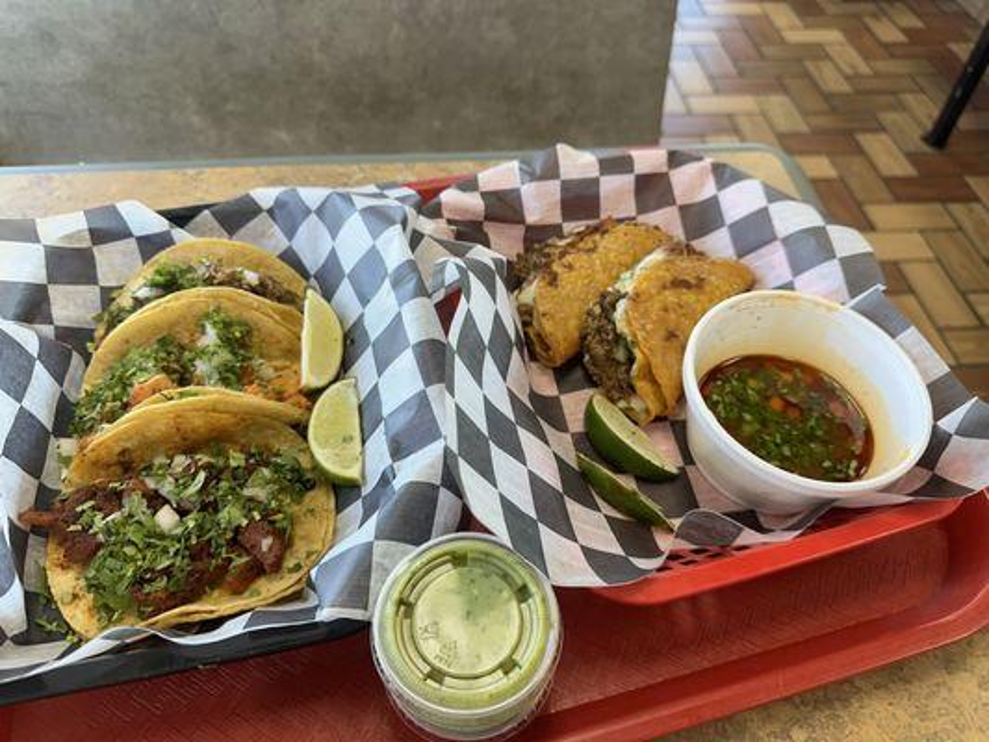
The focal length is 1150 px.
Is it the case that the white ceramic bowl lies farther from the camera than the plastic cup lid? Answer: Yes.
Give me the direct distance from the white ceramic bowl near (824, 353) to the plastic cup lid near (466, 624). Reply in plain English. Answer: The direct distance between the white ceramic bowl near (824, 353) and the plastic cup lid near (466, 624) works out to 232 millimeters.
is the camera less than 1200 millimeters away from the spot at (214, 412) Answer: Yes.
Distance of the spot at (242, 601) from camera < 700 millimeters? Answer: Yes.
